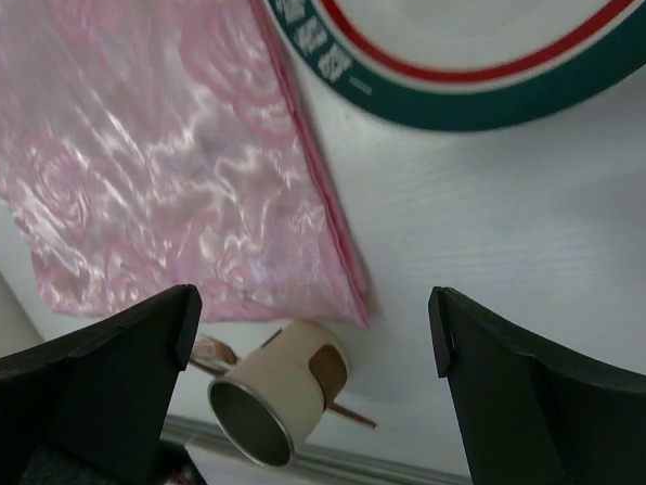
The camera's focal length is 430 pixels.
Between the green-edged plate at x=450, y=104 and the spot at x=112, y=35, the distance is 0.263 m.
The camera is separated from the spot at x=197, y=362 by 0.468 m.
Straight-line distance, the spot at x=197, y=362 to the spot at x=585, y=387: 0.456 m.
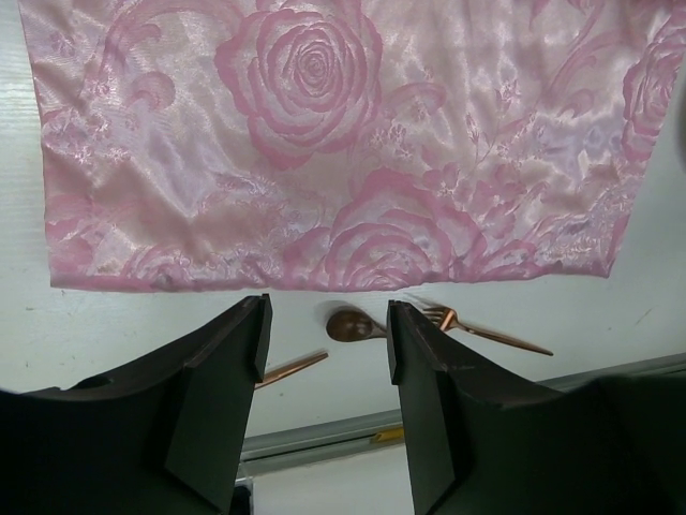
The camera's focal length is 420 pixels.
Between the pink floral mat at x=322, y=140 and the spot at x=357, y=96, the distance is 0.043 m.
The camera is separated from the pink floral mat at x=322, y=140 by 0.327 m.
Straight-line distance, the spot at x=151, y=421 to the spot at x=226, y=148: 0.269 m.
